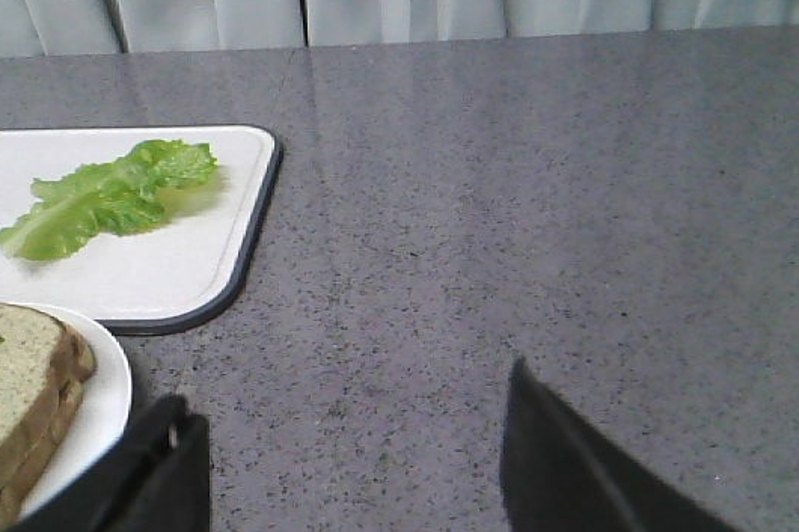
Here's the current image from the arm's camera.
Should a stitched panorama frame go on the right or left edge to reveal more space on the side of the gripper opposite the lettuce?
Right.
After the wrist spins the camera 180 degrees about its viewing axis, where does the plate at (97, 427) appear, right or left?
Right.
